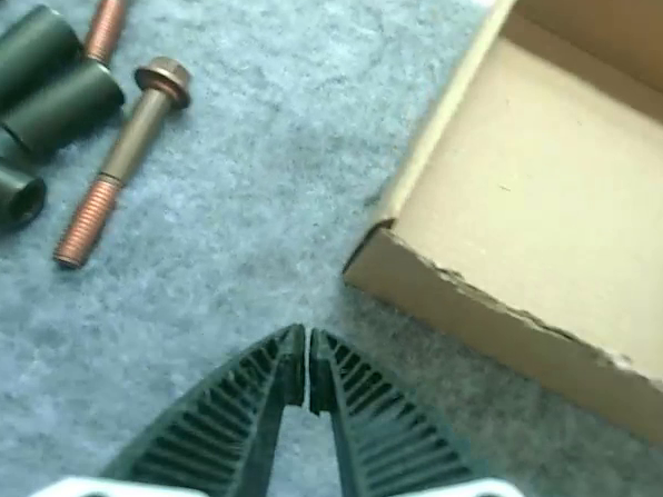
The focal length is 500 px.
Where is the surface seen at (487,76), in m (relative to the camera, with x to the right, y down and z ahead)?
(0.065, -0.072, 0.209)

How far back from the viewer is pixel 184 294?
0.521 ft

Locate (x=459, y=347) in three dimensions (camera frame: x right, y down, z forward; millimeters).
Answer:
(44, 34, 170)

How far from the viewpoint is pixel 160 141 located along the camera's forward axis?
0.571 ft

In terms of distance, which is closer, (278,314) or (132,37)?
(278,314)

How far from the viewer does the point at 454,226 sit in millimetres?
183

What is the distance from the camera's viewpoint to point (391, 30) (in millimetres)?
209

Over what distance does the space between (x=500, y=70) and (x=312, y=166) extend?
0.095m

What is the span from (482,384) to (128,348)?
0.113 metres

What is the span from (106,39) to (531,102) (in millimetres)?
165

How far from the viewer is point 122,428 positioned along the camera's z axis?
0.471 ft

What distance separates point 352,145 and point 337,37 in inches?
1.94

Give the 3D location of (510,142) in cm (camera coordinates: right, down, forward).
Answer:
(7.1, -4.2, 19.9)

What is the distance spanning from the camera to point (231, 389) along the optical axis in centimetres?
10.4

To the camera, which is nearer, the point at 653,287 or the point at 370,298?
the point at 370,298

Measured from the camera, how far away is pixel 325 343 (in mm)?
120

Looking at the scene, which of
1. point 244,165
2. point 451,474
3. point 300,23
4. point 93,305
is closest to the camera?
point 451,474

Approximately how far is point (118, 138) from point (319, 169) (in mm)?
67

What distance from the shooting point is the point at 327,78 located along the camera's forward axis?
0.195 m

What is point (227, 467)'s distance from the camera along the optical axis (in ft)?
0.275

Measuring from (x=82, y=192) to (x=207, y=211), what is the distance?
39 millimetres

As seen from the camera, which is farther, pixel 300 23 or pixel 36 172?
pixel 300 23

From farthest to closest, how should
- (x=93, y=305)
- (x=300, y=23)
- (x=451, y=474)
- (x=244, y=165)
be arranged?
(x=300, y=23) > (x=244, y=165) > (x=93, y=305) > (x=451, y=474)
